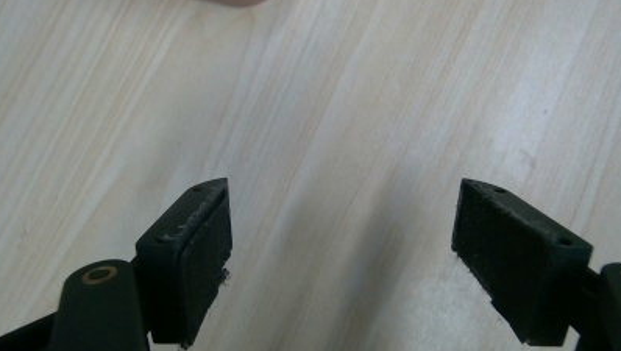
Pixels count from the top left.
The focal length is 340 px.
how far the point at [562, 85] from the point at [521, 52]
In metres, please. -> approximately 0.020 metres
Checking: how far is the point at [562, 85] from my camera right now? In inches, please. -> approximately 5.2 inches
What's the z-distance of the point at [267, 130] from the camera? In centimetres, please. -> approximately 14.2 centimetres
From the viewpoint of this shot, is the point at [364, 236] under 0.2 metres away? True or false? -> true
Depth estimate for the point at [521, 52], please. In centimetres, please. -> approximately 13.6 centimetres
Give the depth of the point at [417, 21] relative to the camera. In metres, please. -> approximately 0.141 metres
